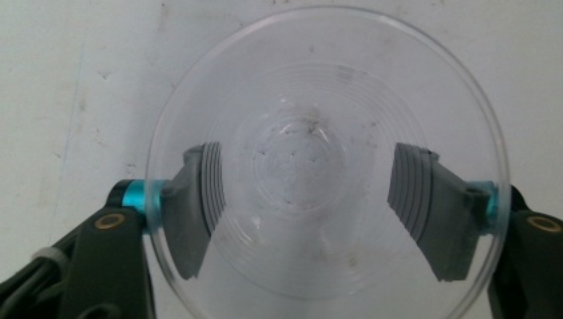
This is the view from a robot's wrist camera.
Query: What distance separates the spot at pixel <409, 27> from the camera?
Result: 5.5 in
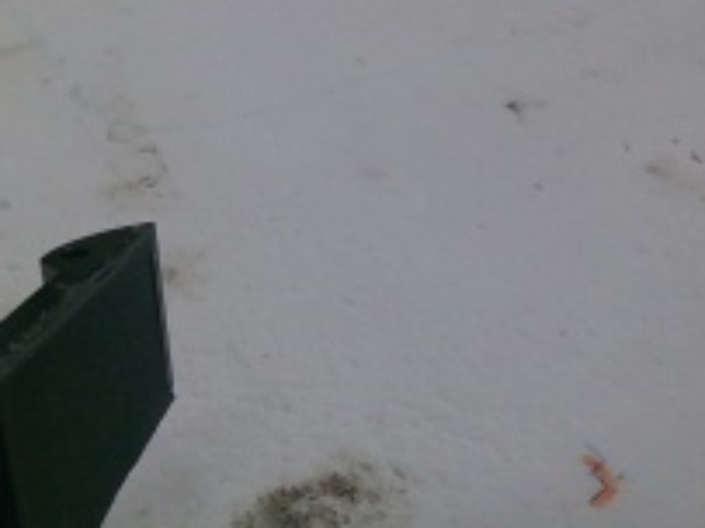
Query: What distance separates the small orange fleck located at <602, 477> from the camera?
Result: 5.6 in
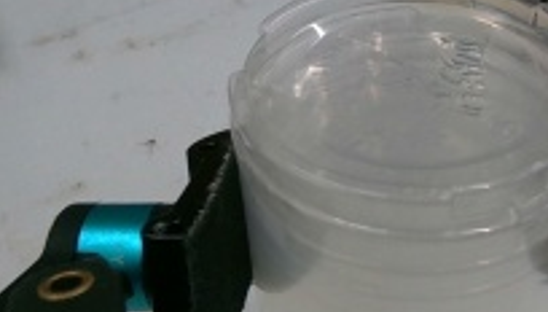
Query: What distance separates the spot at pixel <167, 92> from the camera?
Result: 16.6 in
